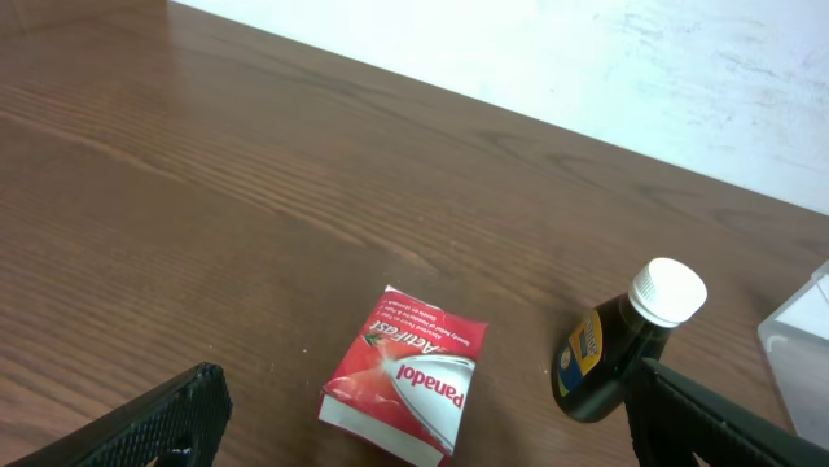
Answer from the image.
The dark bottle within 7 cm of the fingers' ends? Write 1 for yes and 0 for no.
Answer:
0
how far do the fingers have to go forward to get to the red Panadol box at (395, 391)
Answer in cm.
Answer:
8.9
Please say distance from gripper finger tip until the white cap. Answer in cm.
Answer:
16.2
Tell me which way, left or right, the TCP should go for the red Panadol box.
Answer:
left
Going by the picture from the wrist, should the gripper shift up or shift down to point at the red Panadol box?
Answer:
down
